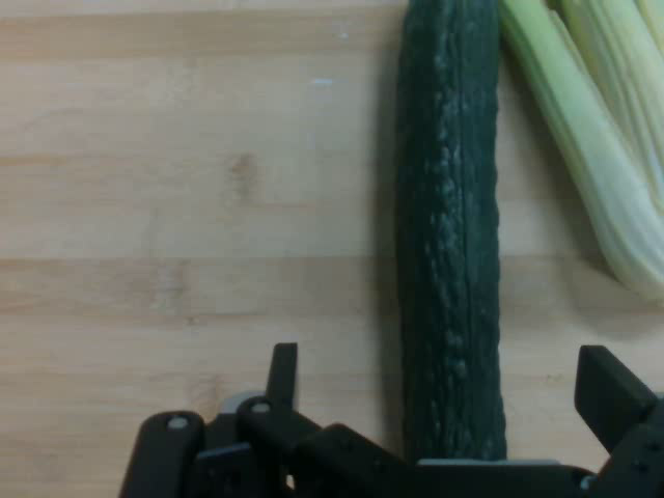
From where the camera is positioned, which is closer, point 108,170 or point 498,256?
point 498,256

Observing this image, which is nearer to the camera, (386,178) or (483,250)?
(483,250)

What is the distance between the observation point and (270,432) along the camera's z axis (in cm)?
12.0

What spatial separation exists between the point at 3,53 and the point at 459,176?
21.6 centimetres

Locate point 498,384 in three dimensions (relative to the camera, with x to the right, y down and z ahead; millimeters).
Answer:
(58, 48, 220)

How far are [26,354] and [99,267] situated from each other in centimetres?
4.5

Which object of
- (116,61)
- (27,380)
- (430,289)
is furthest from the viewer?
(116,61)

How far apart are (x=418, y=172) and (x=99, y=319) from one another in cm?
14.2

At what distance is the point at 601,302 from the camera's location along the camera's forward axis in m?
0.249

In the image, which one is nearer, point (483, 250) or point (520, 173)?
point (483, 250)

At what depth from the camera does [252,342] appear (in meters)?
0.253

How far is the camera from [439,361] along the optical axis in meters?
0.215

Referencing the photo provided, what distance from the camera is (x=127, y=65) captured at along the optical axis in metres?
0.286

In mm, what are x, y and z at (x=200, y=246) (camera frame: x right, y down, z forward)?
(-55, -1, 264)

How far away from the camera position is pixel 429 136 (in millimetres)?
230

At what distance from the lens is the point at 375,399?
0.245 m

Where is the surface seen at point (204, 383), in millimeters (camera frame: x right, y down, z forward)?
(-51, 54, 250)

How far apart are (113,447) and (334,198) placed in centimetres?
13.2

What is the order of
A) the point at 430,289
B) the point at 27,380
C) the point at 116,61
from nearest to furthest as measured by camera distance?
the point at 430,289, the point at 27,380, the point at 116,61

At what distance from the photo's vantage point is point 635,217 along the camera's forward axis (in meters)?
0.228

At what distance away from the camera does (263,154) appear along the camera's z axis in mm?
272

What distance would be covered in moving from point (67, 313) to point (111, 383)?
0.035 m

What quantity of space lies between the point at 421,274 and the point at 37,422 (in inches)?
6.36
